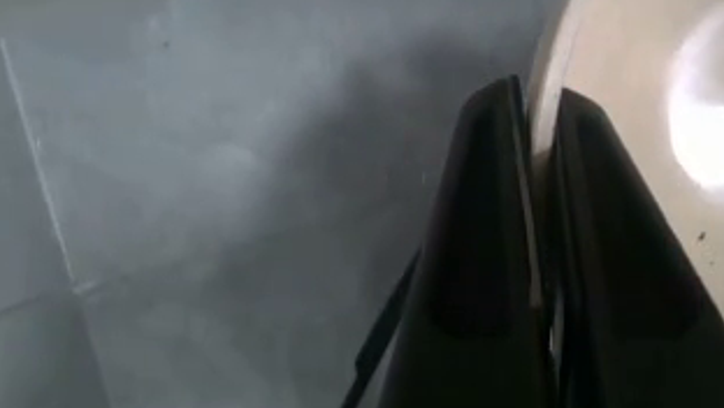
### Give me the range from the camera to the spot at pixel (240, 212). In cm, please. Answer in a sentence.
I'd say 72.1 cm.

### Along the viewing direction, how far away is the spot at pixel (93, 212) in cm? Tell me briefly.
72.3 cm, roughly.

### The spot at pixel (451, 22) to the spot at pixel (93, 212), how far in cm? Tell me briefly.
Approximately 36.6 cm.

